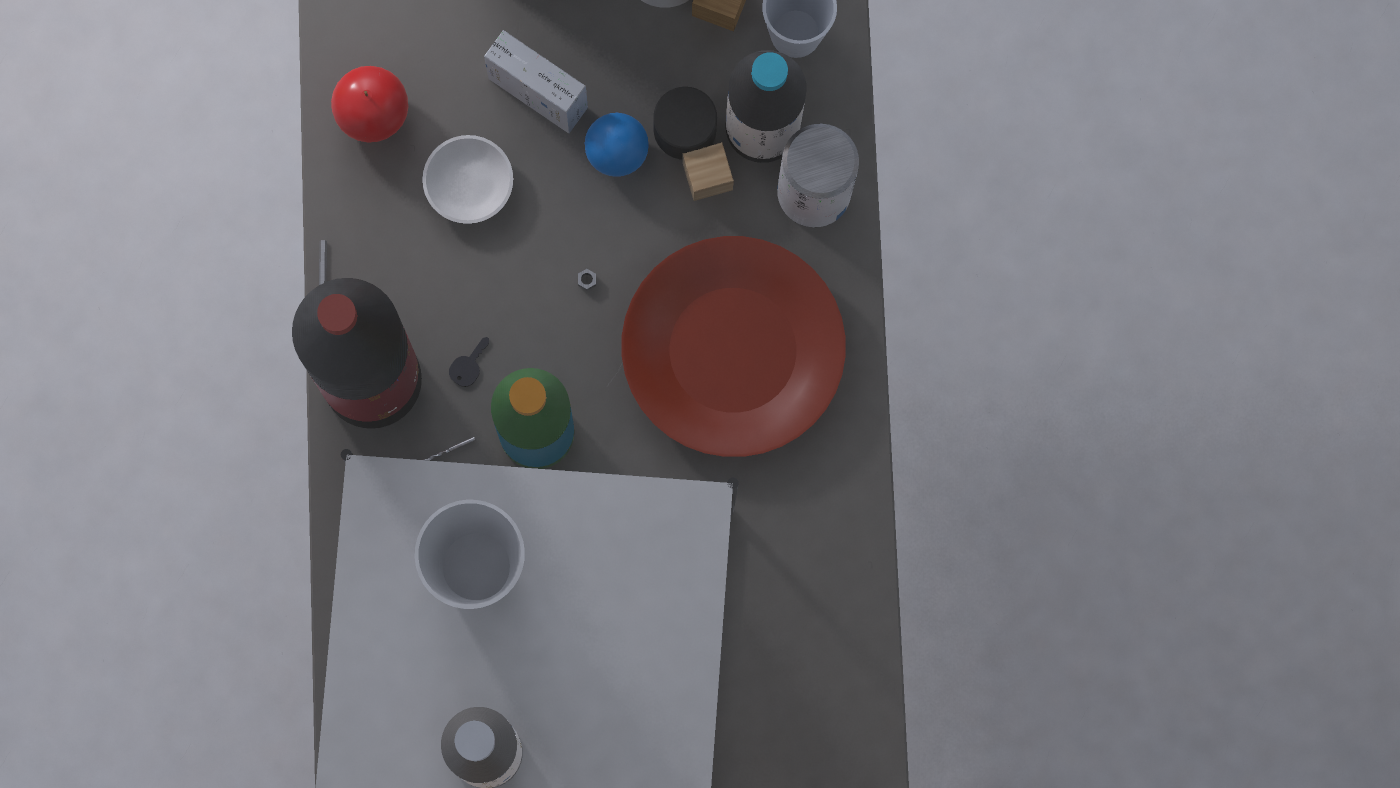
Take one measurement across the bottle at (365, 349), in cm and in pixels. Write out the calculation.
Physical span ≈ 8.4 cm
Edges: (311, 376), (404, 330)
Apparent span = √((404 − 311)² + (376 − 330)²) = 104 px
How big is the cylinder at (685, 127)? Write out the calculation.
Physical span ≈ 5.8 cm
Edges: (685, 87), (685, 152)
Apparent span = 152 − 87 = 65 px
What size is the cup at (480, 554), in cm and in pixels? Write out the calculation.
Physical span ≈ 8.8 cm
Edges: (415, 554), (524, 554)
Apparent span = 524 − 415 = 109 px
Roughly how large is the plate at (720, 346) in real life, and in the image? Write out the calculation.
Physical span ≈ 19.7 cm
Edges: (621, 346), (845, 346)
Apparent span = 845 − 621 = 224 px
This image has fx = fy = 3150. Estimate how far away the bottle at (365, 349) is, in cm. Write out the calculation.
Distance = focal length × physical span ÷ apparent span = 3150 × 8.4 ÷ 104 = 254.4 cm
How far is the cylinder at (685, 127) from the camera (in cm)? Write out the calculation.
Distance = focal length × physical span ÷ apparent span = 3150 × 5.8 ÷ 65 = 281.1 cm
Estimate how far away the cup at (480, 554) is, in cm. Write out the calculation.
Distance = focal length × physical span ÷ apparent span = 3150 × 8.8 ÷ 109 = 254.3 cm
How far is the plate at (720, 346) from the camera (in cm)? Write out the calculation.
Distance = focal length × physical span ÷ apparent span = 3150 × 19.7 ÷ 224 = 277.0 cm
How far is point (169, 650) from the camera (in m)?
3.532
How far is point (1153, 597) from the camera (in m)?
3.556
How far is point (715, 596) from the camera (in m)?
2.580
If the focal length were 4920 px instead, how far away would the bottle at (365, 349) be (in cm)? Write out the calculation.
Distance = focal length × physical span ÷ apparent span = 4920 × 8.4 ÷ 104 = 397.4 cm
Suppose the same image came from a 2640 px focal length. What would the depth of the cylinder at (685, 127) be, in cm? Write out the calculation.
Distance = focal length × physical span ÷ apparent span = 2640 × 5.8 ÷ 65 = 235.6 cm
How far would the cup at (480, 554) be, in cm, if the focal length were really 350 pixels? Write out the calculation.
Distance = focal length × physical span ÷ apparent span = 350 × 8.8 ÷ 109 = 28.3 cm
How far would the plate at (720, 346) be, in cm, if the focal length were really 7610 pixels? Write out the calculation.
Distance = focal length × physical span ÷ apparent span = 7610 × 19.7 ÷ 224 = 669.3 cm
